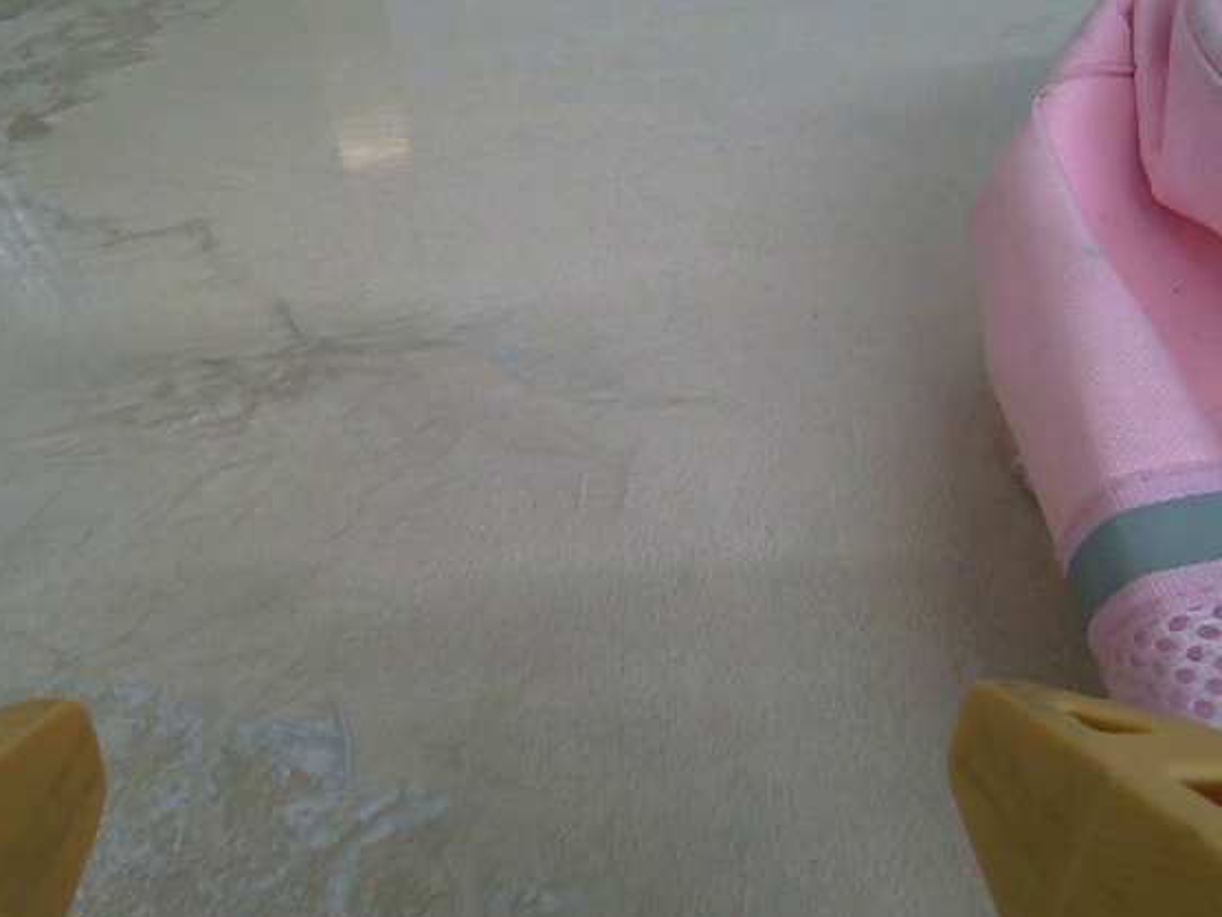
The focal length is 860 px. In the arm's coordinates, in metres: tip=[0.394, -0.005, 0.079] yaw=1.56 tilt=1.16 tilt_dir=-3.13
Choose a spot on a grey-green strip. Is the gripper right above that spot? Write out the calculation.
Grey-green strip: pixel (1165, 535)
Going straight down, the gripper lands at: (540, 869)
Offset right in the image ≈ 0.088 m
Offset up in the image ≈ 0.028 m
Image right, in the arm's axes = (cos(yaw), sin(yaw)) = (cos(1.56), sin(1.56)) = (0.011, 1.000)
Image up, in the arm's axes = (-sin(yaw), cos(yaw)) = (-1.000, 0.011)
Move = offset right * image right + offset up * image up = 0.088 * (0.011, 1.000) + 0.028 * (-1.000, 0.011) = (-0.027, 0.088) m
Goal = tip + move = (0.394, -0.005) + (-0.027, 0.088) = (0.367, 0.083) m
Distance to move = sqrt((-0.027)^2 + 0.088^2) = 0.092 m
Lined up (within 0.02 m)? 0.092 >= 0.02, so no
